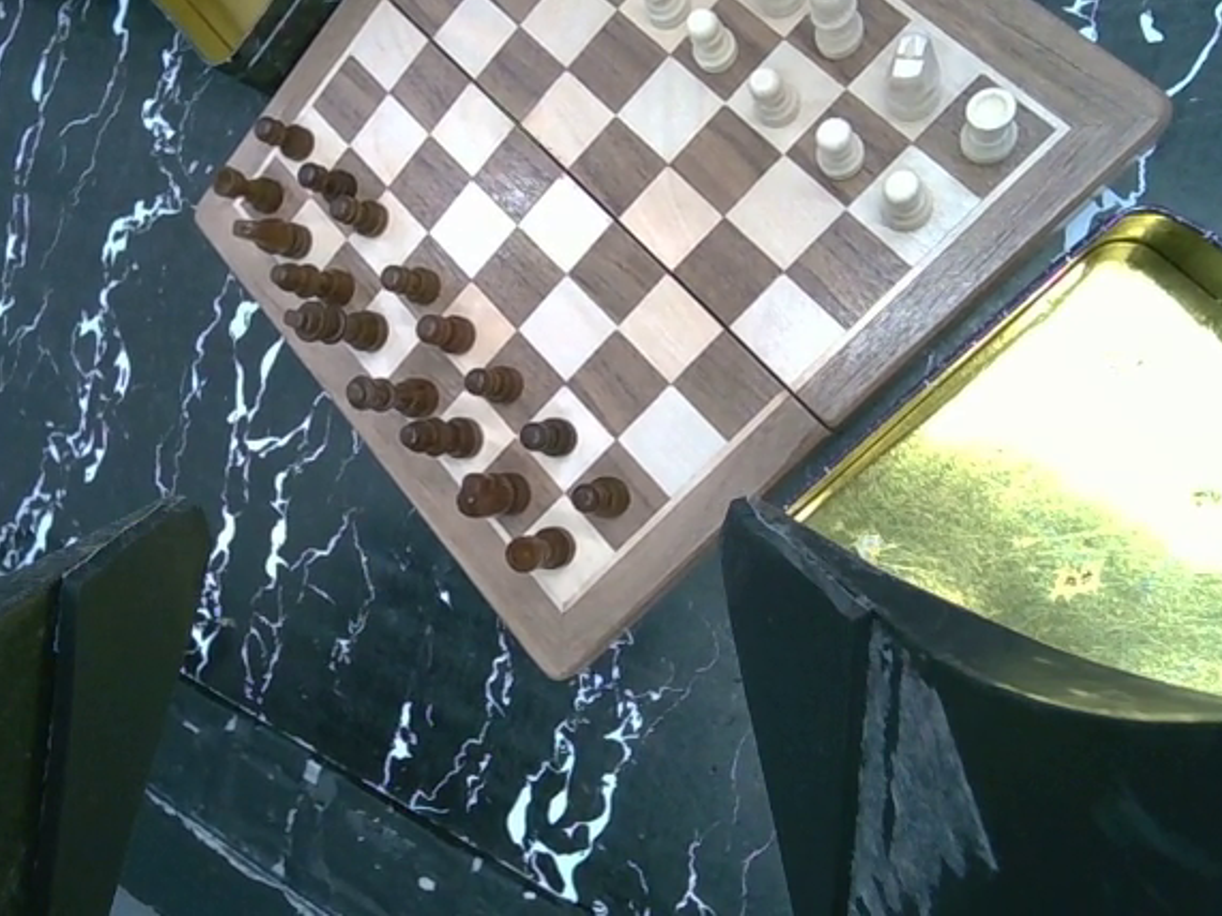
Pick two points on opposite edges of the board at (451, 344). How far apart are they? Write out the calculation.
Actual size ≈ 14.2 cm
Endpoints: (359, 434), (598, 203)
Size in the image = √((598 - 359)² + (434 - 203)²) = 332 px
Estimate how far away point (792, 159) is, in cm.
33.1
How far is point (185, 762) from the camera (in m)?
0.480
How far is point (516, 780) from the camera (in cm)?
39.5
